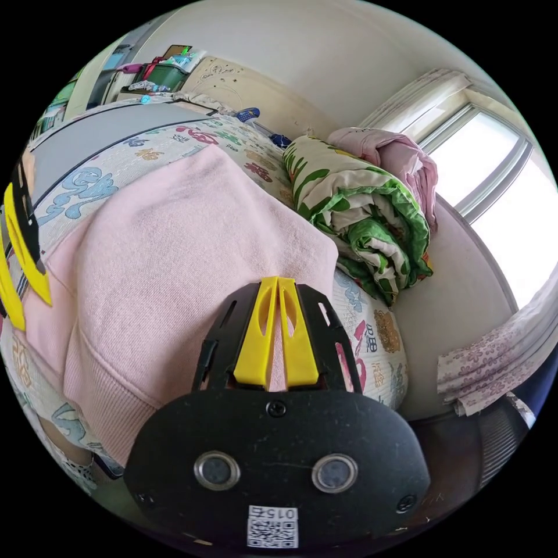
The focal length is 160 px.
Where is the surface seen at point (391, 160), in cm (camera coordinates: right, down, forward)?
(44.9, -48.0, 44.0)

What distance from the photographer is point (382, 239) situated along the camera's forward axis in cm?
46.4

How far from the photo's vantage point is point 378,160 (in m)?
0.478

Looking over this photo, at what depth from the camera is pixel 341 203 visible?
411 mm

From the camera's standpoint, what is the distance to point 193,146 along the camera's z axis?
0.439m

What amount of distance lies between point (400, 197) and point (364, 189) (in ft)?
0.470

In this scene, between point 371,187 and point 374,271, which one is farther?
point 374,271

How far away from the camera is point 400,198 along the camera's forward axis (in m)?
0.381

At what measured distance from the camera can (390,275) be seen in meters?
0.569

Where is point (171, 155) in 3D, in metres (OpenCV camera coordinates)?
(-0.319, -0.381, 0.341)

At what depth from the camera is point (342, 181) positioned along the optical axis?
1.209 ft

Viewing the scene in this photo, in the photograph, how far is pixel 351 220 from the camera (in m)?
0.461

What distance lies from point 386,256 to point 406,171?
1.150 feet

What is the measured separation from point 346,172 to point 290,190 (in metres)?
0.366

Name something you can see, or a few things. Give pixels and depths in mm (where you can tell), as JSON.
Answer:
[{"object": "rolled green leaf-print quilt", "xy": [366, 232], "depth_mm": 451}, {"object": "bright window", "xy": [505, 191]}]

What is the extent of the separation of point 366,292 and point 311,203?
438 millimetres

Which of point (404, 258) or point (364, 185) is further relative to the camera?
point (404, 258)
